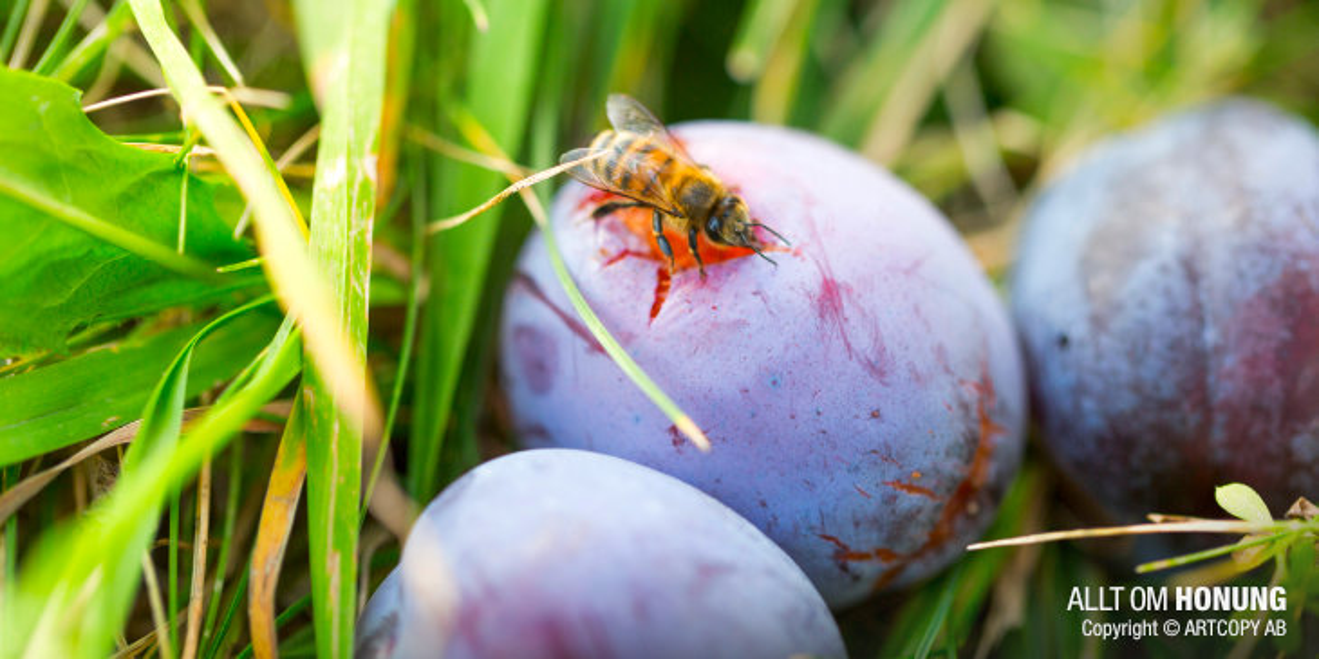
From the image, estimate how long the plum @ (786, 358) really is. About 3.8 centimeters, I think.
Roughly how long would you say the bee @ (662, 183) is? I'd guess 1.5 centimeters.
Roughly how far is the plum @ (786, 358) from the bee @ (662, 183) in the actual scene? Around 1.5 centimeters, point to point.
From this vantage point, how far off is the bee @ (662, 183)? The camera is 7.8 centimeters from the bee @ (662, 183).
